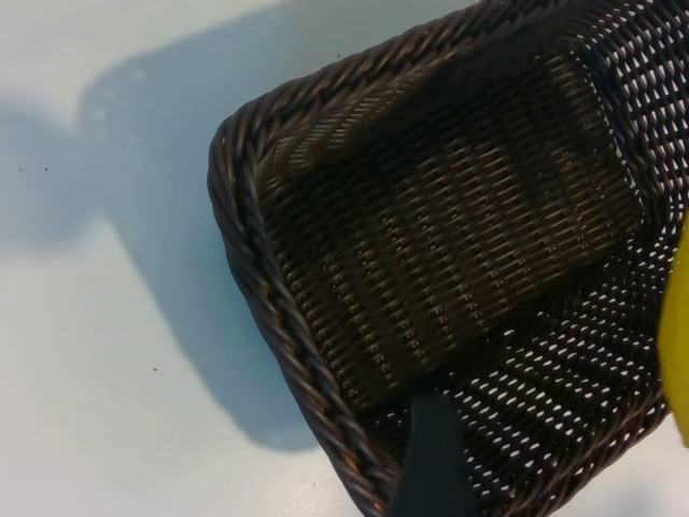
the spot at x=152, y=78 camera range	16.6 centimetres
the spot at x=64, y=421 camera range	15.6 centimetres
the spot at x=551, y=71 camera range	18.9 centimetres
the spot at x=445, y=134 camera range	18.2 centimetres
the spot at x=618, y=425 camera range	15.5 centimetres
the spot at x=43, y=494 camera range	15.3 centimetres
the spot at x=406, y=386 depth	18.0 centimetres
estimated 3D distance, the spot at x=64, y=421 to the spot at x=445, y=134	14.2 centimetres
